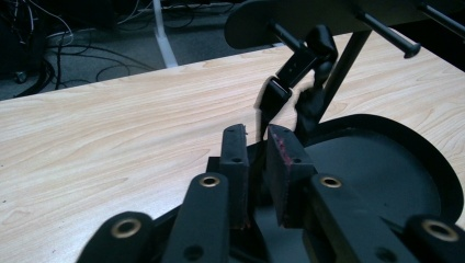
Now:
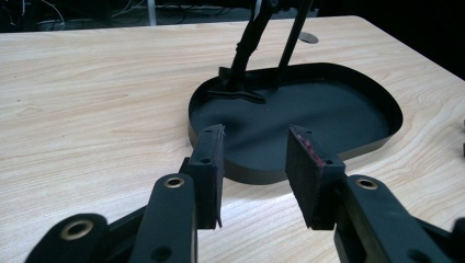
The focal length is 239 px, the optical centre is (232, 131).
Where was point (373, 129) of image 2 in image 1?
[421, 202]
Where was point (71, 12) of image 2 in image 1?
[77, 22]
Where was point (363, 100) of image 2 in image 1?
[405, 156]
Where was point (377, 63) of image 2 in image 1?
[417, 94]
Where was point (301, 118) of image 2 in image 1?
hidden
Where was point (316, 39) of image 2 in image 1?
hidden
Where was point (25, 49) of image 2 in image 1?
[15, 123]
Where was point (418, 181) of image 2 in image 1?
out of view
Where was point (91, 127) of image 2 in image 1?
[86, 234]
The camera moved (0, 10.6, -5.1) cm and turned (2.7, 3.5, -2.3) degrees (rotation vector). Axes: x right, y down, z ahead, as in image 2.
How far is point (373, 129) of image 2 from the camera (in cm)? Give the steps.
Same point in image 1: (421, 202)
Lens distortion: small
With the camera's turn undone = (421, 202) rotated by (-2.7, -3.5, 2.3) degrees = (398, 218)
Disparity in y = 218 - 129 = 89 px
Pixels from centre = 218 - 131 = 87 px
Depth = (focal length · move down - pixels from centre · move ahead) / disparity = (239 · 10.6 - 87 · (-5.1)) / 89 = (2533.4 - (-443.7)) / 89 = 2977.1 / 89 = 33.5 cm
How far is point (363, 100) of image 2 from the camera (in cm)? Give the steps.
Same point in image 1: (405, 156)
Lens distortion: small
With the camera's turn undone = (405, 156) rotated by (-2.7, -3.5, 2.3) degrees = (383, 173)
Disparity in y = 173 - 100 = 73 px
Pixels from centre = 173 - 131 = 42 px
Depth = (focal length · move down - pixels from centre · move ahead) / disparity = (239 · 10.6 - 42 · (-5.1)) / 73 = (2533.4 - (-214.2)) / 73 = 2747.6 / 73 = 37.6 cm
